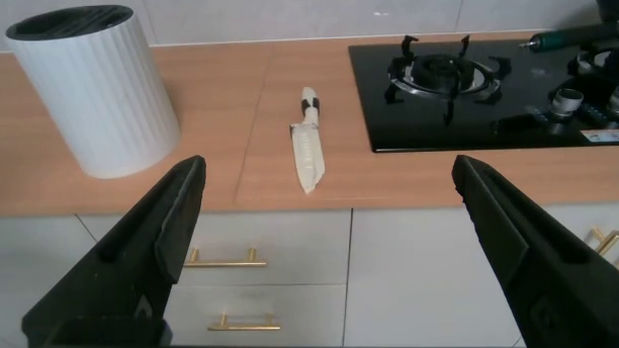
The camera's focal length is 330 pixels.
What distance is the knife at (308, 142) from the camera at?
Estimated at 49.4 centimeters.
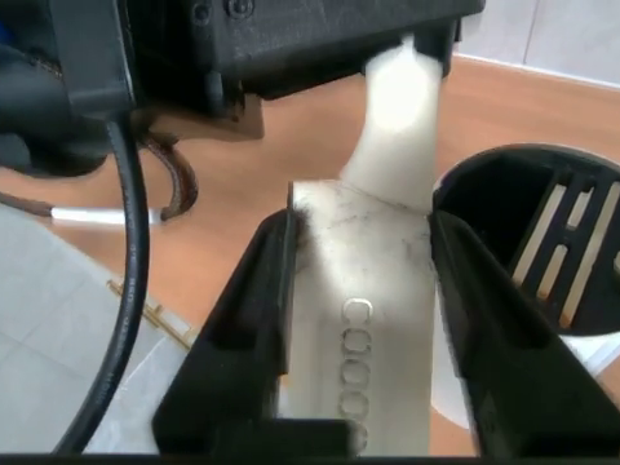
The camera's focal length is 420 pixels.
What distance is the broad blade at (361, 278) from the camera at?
Estimated at 12.8 centimeters.
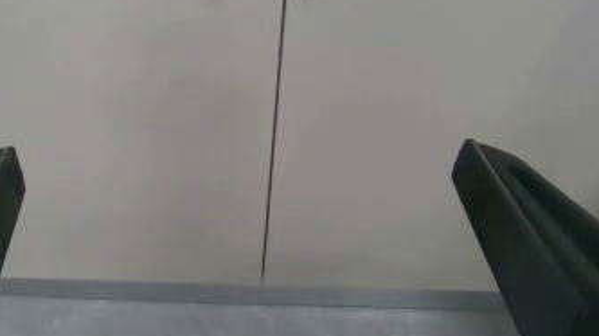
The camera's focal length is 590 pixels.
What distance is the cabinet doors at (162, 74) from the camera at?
Estimated at 57.5 centimeters.
